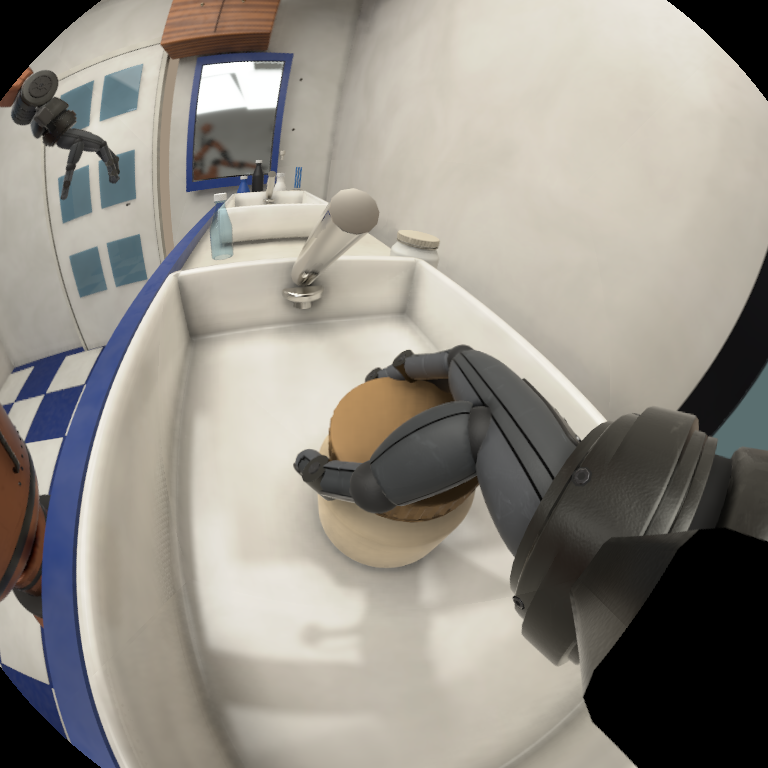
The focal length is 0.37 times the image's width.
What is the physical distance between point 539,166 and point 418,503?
2.010ft

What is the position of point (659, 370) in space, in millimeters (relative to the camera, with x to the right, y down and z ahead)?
(407, -20, 286)

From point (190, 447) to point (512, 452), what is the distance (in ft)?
0.756

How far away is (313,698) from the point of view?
85 mm

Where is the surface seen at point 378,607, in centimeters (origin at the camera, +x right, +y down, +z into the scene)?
(-0.3, 13.4, 13.6)

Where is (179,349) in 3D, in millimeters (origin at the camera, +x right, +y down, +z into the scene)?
(-211, -36, 244)

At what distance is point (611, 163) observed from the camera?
0.257 metres

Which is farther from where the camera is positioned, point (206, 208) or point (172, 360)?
point (206, 208)

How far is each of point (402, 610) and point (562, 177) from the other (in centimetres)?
63.3

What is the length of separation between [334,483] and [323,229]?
0.460 ft

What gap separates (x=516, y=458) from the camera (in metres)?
0.062

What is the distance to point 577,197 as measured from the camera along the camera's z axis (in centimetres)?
34.1

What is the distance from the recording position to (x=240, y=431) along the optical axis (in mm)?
215

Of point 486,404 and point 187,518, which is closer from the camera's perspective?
point 486,404

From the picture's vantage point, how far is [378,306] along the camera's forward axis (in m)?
0.377

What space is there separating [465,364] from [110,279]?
2321 millimetres

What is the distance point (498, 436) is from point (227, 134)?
199.9cm

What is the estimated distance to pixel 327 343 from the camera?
325 millimetres

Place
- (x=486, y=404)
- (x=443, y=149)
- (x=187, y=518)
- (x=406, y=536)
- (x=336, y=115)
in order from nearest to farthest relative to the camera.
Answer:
1. (x=486, y=404)
2. (x=406, y=536)
3. (x=187, y=518)
4. (x=443, y=149)
5. (x=336, y=115)

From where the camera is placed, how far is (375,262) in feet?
1.084

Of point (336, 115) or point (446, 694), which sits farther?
point (336, 115)

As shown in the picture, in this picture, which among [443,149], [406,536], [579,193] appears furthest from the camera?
[443,149]

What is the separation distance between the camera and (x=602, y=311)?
0.365m
